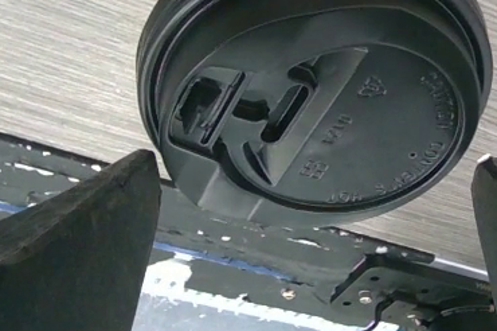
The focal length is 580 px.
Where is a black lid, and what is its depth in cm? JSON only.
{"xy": [314, 58], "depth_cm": 12.8}
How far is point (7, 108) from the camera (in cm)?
29.1
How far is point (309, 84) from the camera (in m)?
0.132
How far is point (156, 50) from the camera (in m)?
0.128
